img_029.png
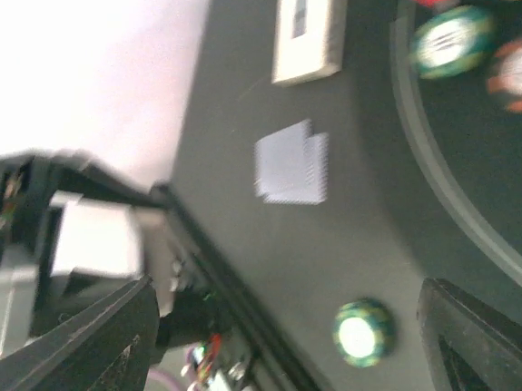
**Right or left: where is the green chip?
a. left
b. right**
b

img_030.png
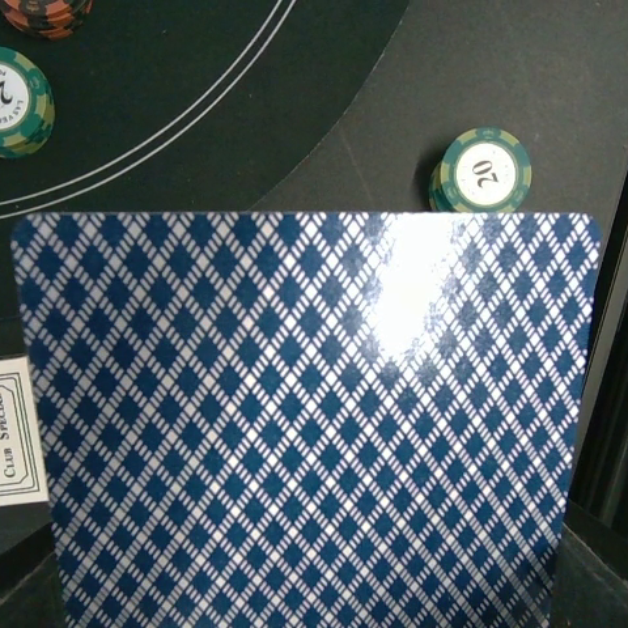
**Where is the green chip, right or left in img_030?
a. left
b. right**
b

